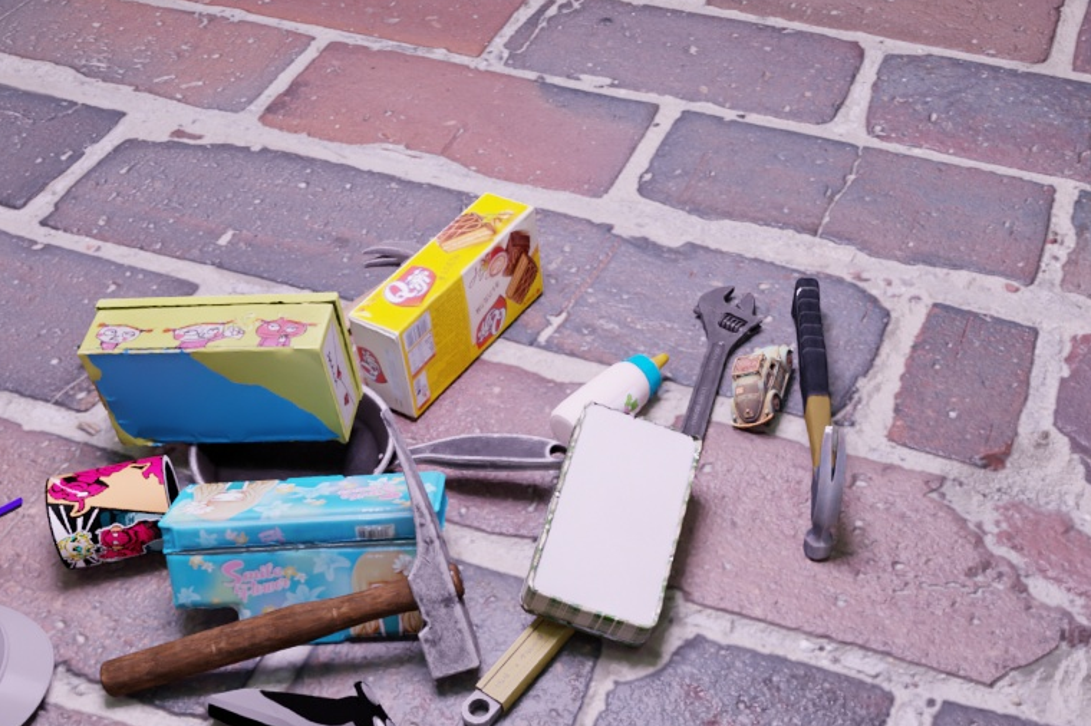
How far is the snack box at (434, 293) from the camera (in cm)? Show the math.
Edges: (362, 380), (534, 210)
True size ≈ 23.9 cm
Size in pixels = √((534 - 362)² + (380 - 210)²) = 242 px
Focal length ≈ 1320 px
Distance = focal length · true size / size in pixels = 1320 · 23.9 / 242 = 130.4 cm
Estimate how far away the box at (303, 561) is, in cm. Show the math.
Edges: (166, 567), (414, 552)
True size ≈ 21.1 cm
Size in pixels = √((414 - 166)² + (567 - 552)²) = 248 px
Distance = focal length · true size / size in pixels = 1320 · 21.1 / 248 = 112.3 cm
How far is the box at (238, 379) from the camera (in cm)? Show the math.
Edges: (86, 374), (357, 365)
True size ≈ 24.3 cm
Size in pixels = √((357 - 86)² + (374 - 365)²) = 271 px
Distance = focal length · true size / size in pixels = 1320 · 24.3 / 271 = 118.4 cm
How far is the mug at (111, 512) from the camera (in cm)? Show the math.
Edges: (48, 520), (178, 492)
True size ≈ 11.7 cm
Size in pixels = √((178 - 48)² + (520 - 492)²) = 133 px
Distance = focal length · true size / size in pixels = 1320 · 11.7 / 133 = 116.1 cm
